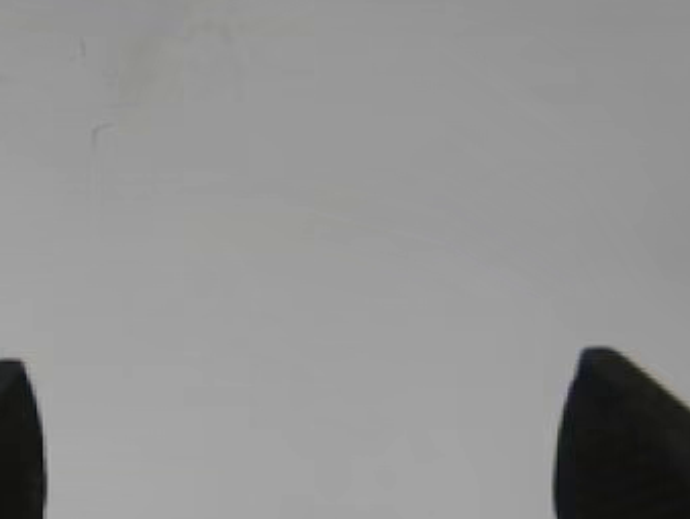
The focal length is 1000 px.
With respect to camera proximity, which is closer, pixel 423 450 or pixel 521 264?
pixel 423 450

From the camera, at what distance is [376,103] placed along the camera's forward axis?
0.441 meters

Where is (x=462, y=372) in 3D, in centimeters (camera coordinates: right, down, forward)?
(4.2, 4.1, 36.5)

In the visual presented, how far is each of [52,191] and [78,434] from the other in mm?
108

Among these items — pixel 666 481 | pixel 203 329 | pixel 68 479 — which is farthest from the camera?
pixel 203 329

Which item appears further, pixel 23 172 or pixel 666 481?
pixel 23 172

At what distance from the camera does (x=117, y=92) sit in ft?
1.414

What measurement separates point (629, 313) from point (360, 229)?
10.8 cm

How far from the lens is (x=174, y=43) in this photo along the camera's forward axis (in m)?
0.452

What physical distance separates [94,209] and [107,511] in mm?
125

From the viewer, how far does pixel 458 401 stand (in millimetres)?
359

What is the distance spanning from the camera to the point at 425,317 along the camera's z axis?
37.8cm

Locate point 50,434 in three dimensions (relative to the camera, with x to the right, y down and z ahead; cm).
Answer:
(-9.9, 5.9, 33.7)

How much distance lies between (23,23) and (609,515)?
407 mm

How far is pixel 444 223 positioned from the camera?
0.405 meters

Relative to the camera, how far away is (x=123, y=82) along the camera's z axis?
1.426ft

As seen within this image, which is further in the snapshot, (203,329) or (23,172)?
(23,172)

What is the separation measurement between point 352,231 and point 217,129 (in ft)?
0.251

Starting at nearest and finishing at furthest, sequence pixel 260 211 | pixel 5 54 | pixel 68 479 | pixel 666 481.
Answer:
1. pixel 666 481
2. pixel 68 479
3. pixel 260 211
4. pixel 5 54

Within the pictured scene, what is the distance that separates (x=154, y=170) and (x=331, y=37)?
11.3 centimetres

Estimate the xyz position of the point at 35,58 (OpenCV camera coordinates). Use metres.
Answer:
(-0.137, -0.089, 0.438)

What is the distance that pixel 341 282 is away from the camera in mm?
384

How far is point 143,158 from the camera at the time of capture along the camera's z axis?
0.411 metres
